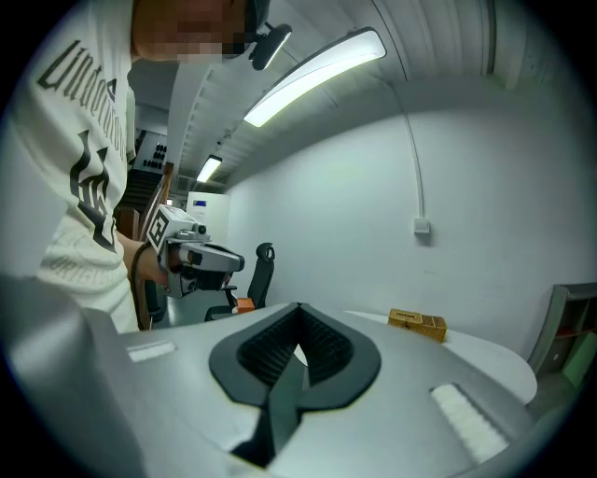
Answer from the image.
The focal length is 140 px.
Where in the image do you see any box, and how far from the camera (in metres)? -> column 417, row 324, 0.50 m
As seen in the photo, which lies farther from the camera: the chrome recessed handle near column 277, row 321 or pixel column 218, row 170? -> Chrome recessed handle not visible
